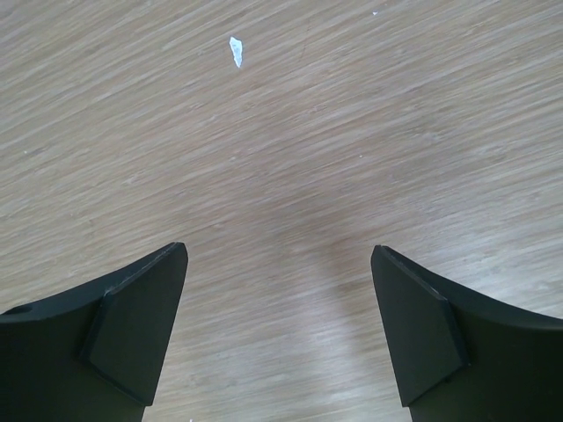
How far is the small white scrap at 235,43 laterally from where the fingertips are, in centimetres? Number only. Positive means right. -3.9
